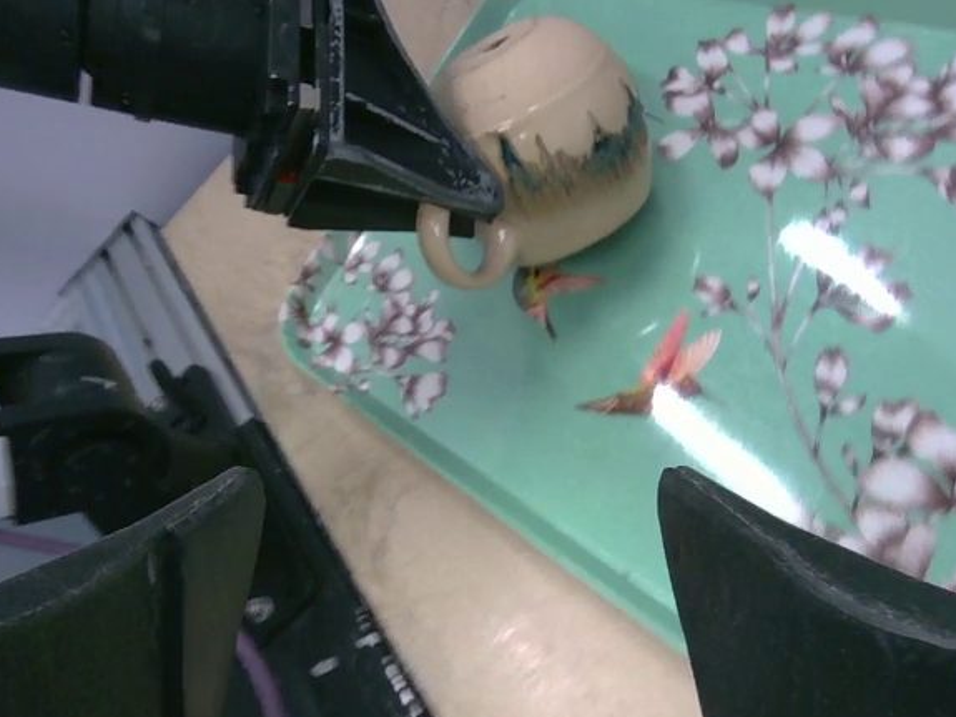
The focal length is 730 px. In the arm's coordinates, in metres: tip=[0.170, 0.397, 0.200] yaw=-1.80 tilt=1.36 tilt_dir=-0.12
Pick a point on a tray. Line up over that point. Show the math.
Tray: at (921, 411)
Where the gripper would land: (673, 610)
Error right in the image: about 0.106 m
Error up in the image: about 0.066 m
Image right, in the arm's axes = (cos(yaw), sin(yaw)) = (cos(-1.80), sin(-1.80)) = (-0.227, -0.974)
Image up, in the arm's axes = (-sin(yaw), cos(yaw)) = (0.974, -0.227)
Move = error right * image right + error up * image up = 0.106 * (-0.227, -0.974) + 0.066 * (0.974, -0.227) = (0.040, -0.118) m
Target = tip + move = (0.170, 0.397) + (0.040, -0.118) = (0.210, 0.279) m
Length of the move = sqrt(0.040^2 + (-0.118)^2) = 0.125 m
Lined up already (within 0.02 m)? 0.125 >= 0.02, so no
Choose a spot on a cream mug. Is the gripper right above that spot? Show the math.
Cream mug: at (534, 92)
Where the gripper would land: (673, 610)
Error right in the image: about -0.006 m
Error up in the image: about 0.188 m
Image right, in the arm's axes = (cos(yaw), sin(yaw)) = (cos(-1.80), sin(-1.80)) = (-0.227, -0.974)
Image up, in the arm's axes = (-sin(yaw), cos(yaw)) = (0.974, -0.227)
Move = error right * image right + error up * image up = -0.006 * (-0.227, -0.974) + 0.188 * (0.974, -0.227) = (0.184, -0.037) m
Target = tip + move = (0.170, 0.397) + (0.184, -0.037) = (0.354, 0.360) m
Length of the move = sqrt(0.184^2 + (-0.037)^2) = 0.188 m
Lined up (within 0.02 m)? 0.188 >= 0.02, so no
